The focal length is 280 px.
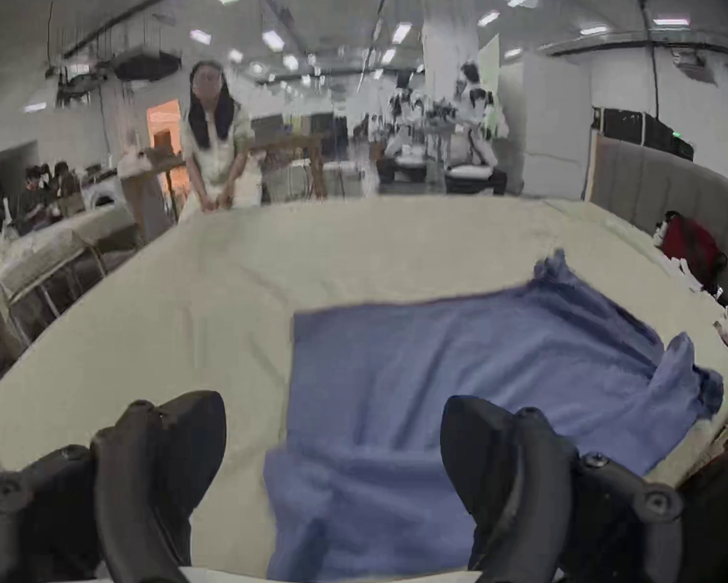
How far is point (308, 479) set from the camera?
21.8 cm

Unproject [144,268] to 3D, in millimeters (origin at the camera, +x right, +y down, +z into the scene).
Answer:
(-626, -57, 620)

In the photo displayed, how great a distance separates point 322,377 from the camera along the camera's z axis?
0.332m

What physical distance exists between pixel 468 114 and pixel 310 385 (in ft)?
10.313

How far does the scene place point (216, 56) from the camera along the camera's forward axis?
192.39 inches

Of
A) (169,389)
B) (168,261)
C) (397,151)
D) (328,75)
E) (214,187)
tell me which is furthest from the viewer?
(328,75)

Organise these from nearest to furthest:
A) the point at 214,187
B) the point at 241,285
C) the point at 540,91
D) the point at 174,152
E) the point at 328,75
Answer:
1. the point at 241,285
2. the point at 214,187
3. the point at 174,152
4. the point at 540,91
5. the point at 328,75

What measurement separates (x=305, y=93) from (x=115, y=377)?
26.639 feet

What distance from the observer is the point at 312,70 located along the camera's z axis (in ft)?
19.036

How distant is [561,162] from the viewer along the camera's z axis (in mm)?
2593

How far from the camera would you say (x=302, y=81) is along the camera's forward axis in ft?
19.486

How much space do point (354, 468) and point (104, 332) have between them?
531 millimetres

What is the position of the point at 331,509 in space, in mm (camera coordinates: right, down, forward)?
(-22, 187, 188)

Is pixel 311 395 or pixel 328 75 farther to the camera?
pixel 328 75

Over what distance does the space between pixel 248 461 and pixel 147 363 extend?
24.8 centimetres

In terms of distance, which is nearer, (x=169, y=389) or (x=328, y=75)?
(x=169, y=389)

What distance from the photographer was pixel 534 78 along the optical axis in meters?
2.107

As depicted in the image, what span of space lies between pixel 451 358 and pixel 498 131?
147.78 inches

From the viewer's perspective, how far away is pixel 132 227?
1.437 m

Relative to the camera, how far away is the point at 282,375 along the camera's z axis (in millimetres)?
332

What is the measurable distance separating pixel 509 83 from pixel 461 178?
1578 mm

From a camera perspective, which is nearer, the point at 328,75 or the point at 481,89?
the point at 481,89

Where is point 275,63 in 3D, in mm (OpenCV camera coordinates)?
(-2251, -6192, 5510)
